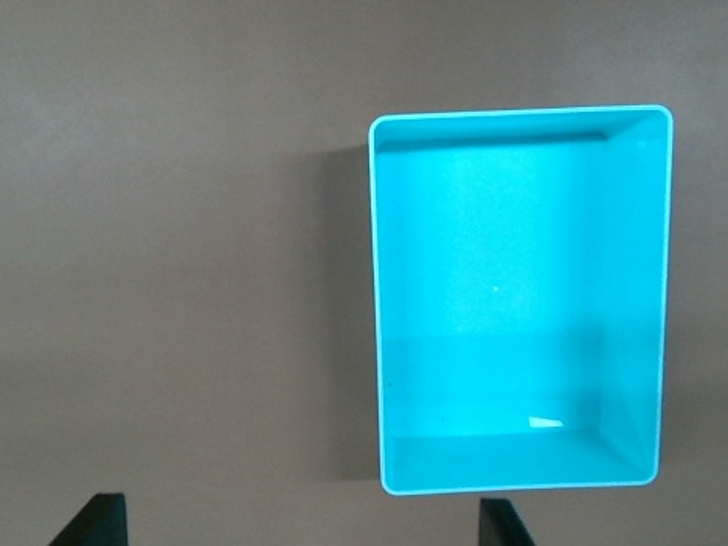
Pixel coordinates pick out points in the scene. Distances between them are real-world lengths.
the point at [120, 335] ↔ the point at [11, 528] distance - 0.243 metres
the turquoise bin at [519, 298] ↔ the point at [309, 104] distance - 0.273 metres
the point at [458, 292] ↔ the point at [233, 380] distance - 0.239 metres
